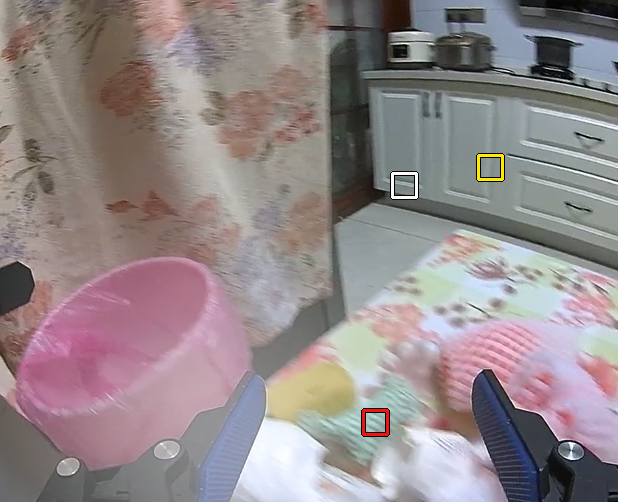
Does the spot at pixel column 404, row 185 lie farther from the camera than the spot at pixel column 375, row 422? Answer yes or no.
yes

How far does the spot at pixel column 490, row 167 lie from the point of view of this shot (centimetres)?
By my estimate, the spot at pixel column 490, row 167 is 152.8cm from the camera.

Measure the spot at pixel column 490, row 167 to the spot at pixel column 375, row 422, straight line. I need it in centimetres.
The segment joining the spot at pixel column 490, row 167 and the spot at pixel column 375, row 422 has a length of 160.9cm.

